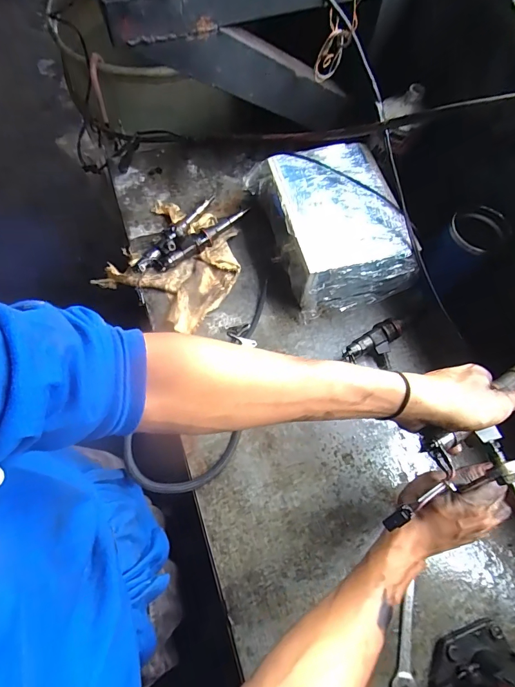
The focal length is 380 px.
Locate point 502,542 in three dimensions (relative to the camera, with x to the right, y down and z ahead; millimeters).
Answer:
(348, 282, 544)

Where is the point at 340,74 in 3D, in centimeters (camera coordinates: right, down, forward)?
(13.9, -44.9, 64.0)

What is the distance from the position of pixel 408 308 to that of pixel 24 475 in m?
0.592

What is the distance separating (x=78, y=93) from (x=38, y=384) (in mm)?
1068

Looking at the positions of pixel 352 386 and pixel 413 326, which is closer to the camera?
pixel 352 386

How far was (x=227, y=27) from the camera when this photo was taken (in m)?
0.524

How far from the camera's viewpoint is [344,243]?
0.601m

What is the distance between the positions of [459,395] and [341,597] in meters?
0.224

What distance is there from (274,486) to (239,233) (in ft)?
1.494

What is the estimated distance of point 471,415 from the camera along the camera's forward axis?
32.5 cm

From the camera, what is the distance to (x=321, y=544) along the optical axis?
535 mm

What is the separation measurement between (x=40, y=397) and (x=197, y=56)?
55.5cm

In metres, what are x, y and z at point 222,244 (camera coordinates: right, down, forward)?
(-0.065, -0.185, 0.715)

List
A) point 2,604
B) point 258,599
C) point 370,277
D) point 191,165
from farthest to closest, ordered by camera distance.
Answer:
1. point 191,165
2. point 370,277
3. point 258,599
4. point 2,604

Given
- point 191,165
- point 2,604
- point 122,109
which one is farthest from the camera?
point 122,109

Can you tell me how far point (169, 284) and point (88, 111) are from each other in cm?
66.1

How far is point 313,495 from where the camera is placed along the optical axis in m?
0.557

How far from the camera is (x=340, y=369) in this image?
324mm

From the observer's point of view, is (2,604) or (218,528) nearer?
(2,604)

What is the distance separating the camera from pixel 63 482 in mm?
357

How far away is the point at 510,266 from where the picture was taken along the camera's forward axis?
557 mm

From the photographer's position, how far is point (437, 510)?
411 millimetres

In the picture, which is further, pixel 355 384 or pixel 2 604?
pixel 355 384
